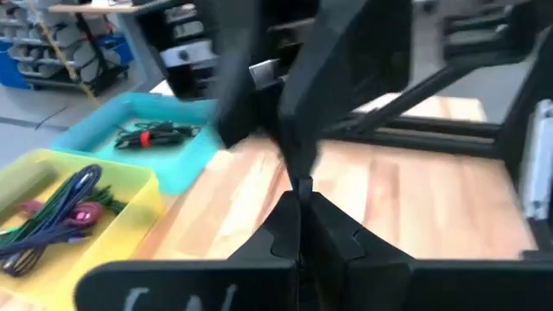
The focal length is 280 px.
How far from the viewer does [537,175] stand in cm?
35.6

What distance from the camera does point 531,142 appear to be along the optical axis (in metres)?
0.37

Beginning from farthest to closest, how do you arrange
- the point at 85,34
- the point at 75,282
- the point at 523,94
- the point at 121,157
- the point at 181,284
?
the point at 85,34 > the point at 121,157 > the point at 523,94 > the point at 75,282 > the point at 181,284

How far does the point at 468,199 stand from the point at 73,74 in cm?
310.9

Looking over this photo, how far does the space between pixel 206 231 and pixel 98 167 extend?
0.619 ft

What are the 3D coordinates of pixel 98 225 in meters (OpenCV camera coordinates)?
(-0.261, 0.098, 0.401)

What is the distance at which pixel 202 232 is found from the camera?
382 mm

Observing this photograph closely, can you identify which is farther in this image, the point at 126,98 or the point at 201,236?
the point at 126,98

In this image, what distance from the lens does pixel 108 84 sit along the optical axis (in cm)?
281.1

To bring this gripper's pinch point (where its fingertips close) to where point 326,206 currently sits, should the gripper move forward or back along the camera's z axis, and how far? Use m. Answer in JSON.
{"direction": "back", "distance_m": 0.019}

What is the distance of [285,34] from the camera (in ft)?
0.43

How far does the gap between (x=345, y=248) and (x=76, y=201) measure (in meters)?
0.44

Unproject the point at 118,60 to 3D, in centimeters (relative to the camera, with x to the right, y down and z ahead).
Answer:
(-167.3, -102.8, 290.3)

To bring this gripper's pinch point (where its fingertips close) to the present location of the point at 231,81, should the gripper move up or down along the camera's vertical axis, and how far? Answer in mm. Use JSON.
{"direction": "up", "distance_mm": 43}

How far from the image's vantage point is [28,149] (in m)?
2.15

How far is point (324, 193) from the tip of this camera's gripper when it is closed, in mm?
312

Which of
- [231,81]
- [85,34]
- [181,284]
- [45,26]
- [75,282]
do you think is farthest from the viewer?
[85,34]

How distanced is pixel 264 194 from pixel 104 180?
0.25 metres

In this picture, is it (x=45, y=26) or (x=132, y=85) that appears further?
(x=132, y=85)

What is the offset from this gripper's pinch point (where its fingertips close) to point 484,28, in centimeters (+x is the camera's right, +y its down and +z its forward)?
(7.9, -7.6, 1.1)

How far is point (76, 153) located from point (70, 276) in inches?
8.89

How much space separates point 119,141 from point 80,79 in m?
2.62

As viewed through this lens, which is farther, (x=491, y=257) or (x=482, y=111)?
(x=482, y=111)

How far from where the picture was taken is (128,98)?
23.30 inches

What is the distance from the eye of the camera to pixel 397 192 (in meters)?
0.40

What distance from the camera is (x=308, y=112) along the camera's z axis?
71 mm

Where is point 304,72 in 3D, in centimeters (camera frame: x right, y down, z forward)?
(0.7, -2.3, 7.5)
